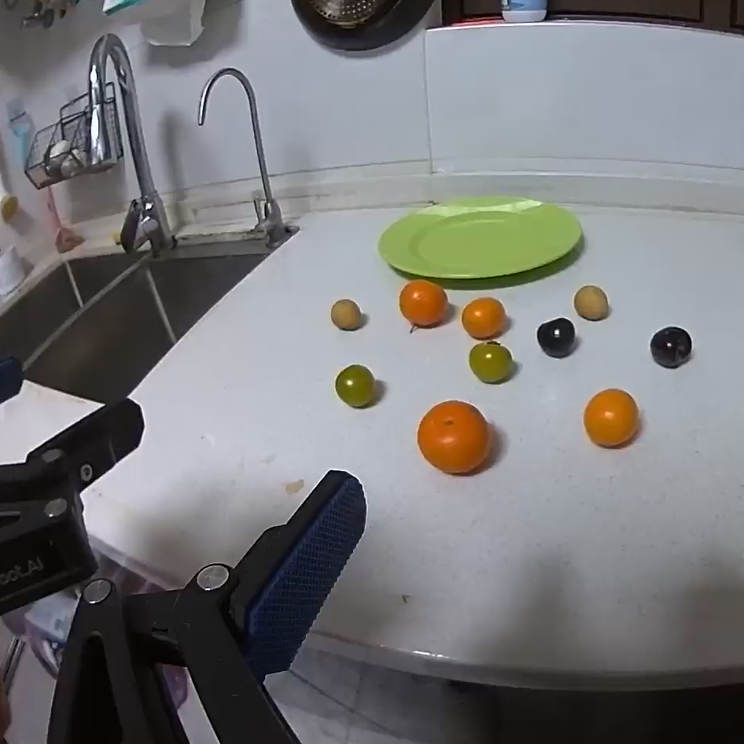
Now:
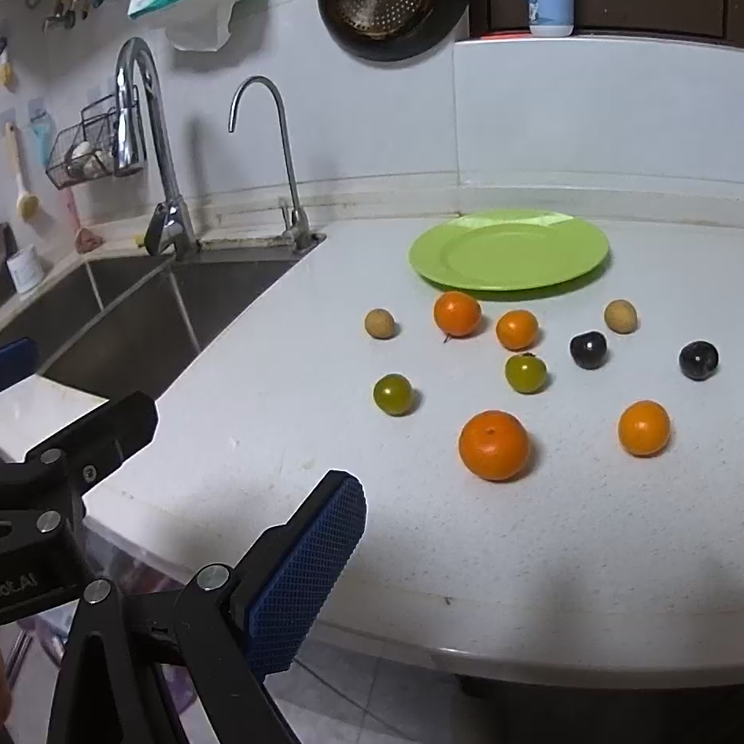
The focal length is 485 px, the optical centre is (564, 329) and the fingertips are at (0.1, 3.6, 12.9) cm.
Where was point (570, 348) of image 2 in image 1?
[537, 335]
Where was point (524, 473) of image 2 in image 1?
[486, 466]
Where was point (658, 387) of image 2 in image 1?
[628, 375]
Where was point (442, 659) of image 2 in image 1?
[412, 662]
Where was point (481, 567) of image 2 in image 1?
[440, 564]
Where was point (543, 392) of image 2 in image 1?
[508, 381]
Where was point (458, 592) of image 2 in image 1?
[415, 590]
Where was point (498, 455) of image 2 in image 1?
[457, 446]
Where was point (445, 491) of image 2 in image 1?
[405, 485]
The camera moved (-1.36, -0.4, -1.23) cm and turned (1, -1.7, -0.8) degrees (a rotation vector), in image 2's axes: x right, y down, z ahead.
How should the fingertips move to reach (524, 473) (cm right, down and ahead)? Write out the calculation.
In image 1: (486, 466)
Lens distortion: small
With the camera's turn undone = (486, 466) rotated by (-1, 1.7, 0.8) degrees = (498, 474)
Shift in x = 498 - 524 = -26 px
Pixels from centre = 498 - 564 = -66 px
Depth = (focal length * move right - pixels from centre * move ahead) / shift = (485 * (-1.36) - (-66) * (-1.23)) / (-26) = (-659.6 - 81.18) / (-26) = -740.78 / (-26) = 28.5 cm
Right of the camera: about -2.4 cm
Down from the camera: about 8.8 cm
From the fingertips = (right, down, depth) - fingertips = (-2.4, 8.8, 28.5) - (0.1, 3.6, 12.9) = (-2.5, 5.2, 15.6) cm
Is that point where the fingertips would close? no
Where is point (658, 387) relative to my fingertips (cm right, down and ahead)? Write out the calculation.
In image 1: (628, 375)
Lens distortion: too large to triangulate
Depth by eye: about 34.7 cm
Right of the camera: about 6.9 cm
Down from the camera: about 4.2 cm
From the fingertips = (right, down, depth) - fingertips = (6.9, 4.2, 34.7) - (0.1, 3.6, 12.9) = (6.8, 0.6, 21.8) cm
Is that point where the fingertips would close? no
